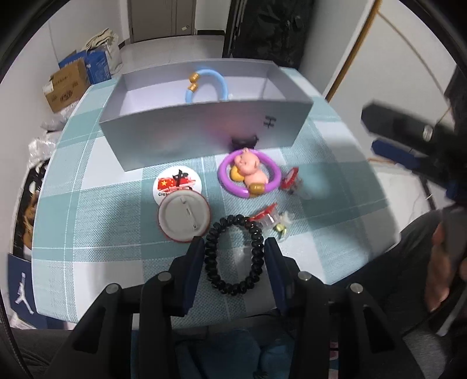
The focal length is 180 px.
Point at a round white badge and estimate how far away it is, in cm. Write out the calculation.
Position in the image: (175, 178)
Endpoints: (152, 189), (199, 176)
Apparent span = √((199 - 152)² + (189 - 176)²) = 49 px
Actual span ≈ 4.2 cm
Distance = focal length · actual span / apparent span = 180 · 4.2 / 49 = 15.4 cm
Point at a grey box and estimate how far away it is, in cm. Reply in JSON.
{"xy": [148, 125], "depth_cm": 11.6}
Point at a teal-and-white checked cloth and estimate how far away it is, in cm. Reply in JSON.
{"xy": [98, 234], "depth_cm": 12.0}
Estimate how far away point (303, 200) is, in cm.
16.0
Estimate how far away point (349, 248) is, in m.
0.143
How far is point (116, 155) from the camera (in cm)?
12.9
